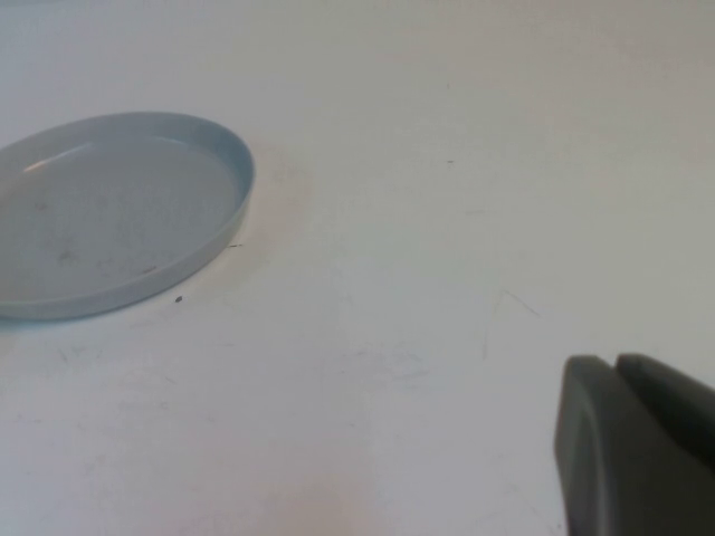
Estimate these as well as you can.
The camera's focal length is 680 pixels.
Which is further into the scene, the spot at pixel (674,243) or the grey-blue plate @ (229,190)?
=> The more distant is the grey-blue plate @ (229,190).
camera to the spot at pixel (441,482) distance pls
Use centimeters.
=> It's roughly 26.1 cm from the lens.
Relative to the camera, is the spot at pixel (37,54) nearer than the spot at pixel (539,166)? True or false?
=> False
